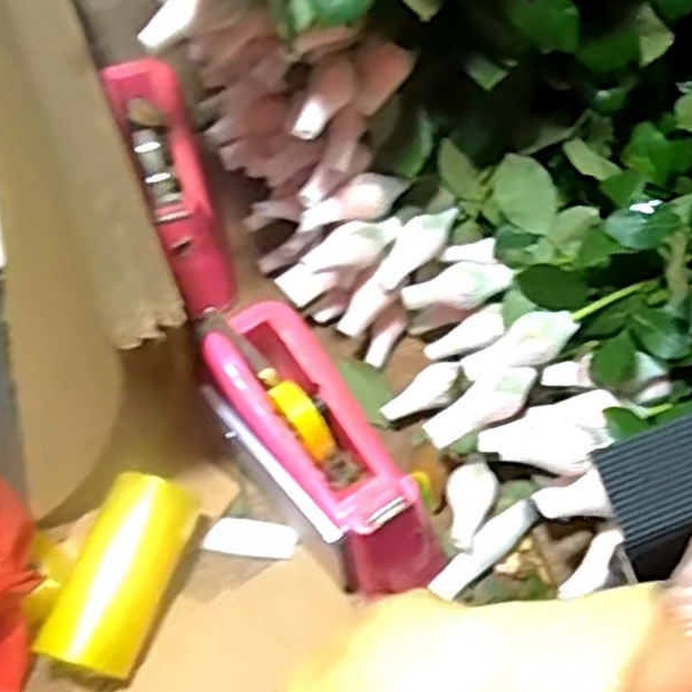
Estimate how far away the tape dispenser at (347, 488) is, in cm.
59.6
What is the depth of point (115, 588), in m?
0.542
